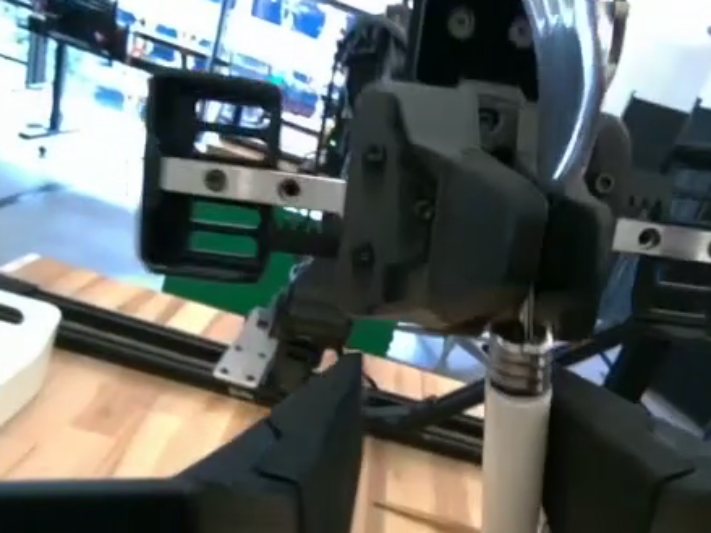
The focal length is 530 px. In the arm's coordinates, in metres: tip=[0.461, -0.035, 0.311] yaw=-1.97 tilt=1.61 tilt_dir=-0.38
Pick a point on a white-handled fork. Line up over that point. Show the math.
White-handled fork: pixel (517, 460)
Where the gripper would land: below the image
Offset right in the image ≈ 0.012 m
Offset up in the image ≈ -0.023 m (as if seen from straight overhead; perspective puts the point's pixel above the landing spot)
Image right, in the arm's axes = (cos(yaw), sin(yaw)) = (cos(-1.97), sin(-1.97)) = (-0.389, -0.921)
Image up, in the arm's axes = (-sin(yaw), cos(yaw)) = (0.921, -0.389)
Move = offset right × image right + offset up × image up = 0.012 × (-0.389, -0.921) + (-0.023) × (0.921, -0.389) = (-0.026, -0.002) m
Target = tip + move = (0.461, -0.035) + (-0.026, -0.002) = (0.435, -0.037) m
Distance to move = √((-0.026)² + (-0.002)²) = 0.026 m
Lined up to begin with (within 0.02 m)? 0.026 ≥ 0.02, so no
